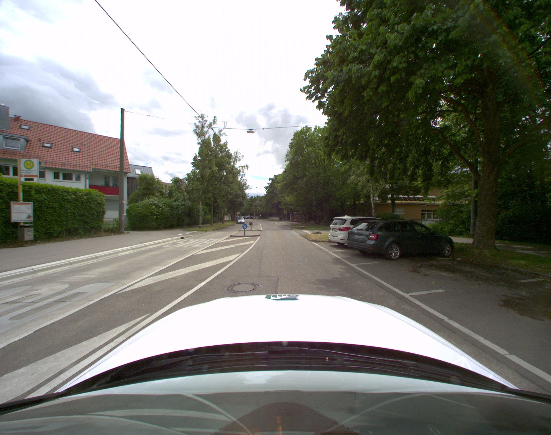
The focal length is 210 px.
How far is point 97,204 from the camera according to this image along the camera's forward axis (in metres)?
13.7

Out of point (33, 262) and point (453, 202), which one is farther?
point (453, 202)

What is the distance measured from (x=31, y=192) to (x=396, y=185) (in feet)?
97.2

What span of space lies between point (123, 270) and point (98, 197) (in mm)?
11203

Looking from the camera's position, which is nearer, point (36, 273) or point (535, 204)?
point (36, 273)

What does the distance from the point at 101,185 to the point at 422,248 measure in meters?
31.1

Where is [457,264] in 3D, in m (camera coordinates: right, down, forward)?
(6.04, 1.60, 7.01)

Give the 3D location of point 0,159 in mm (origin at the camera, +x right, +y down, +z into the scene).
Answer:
(-24438, -4882, 18084)

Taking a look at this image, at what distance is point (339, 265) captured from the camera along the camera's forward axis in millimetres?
6605

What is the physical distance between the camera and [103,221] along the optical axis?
47.0ft

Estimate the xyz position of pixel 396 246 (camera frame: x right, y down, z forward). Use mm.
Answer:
(4264, 1096, 7523)

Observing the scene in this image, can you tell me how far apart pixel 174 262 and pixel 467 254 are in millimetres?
11005

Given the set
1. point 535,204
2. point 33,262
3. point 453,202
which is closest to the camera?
point 33,262

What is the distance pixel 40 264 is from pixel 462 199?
2308 centimetres

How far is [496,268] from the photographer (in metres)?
6.38

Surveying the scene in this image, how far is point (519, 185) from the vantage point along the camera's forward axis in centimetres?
1630

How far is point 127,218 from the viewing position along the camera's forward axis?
19.2 metres

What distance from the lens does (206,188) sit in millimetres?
25815

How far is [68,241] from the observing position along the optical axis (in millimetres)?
11149

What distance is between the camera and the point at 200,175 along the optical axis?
2230 cm

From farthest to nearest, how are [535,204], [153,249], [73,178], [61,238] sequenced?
[73,178] → [535,204] → [61,238] → [153,249]

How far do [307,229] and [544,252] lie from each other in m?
16.9

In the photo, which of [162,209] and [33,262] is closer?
[33,262]
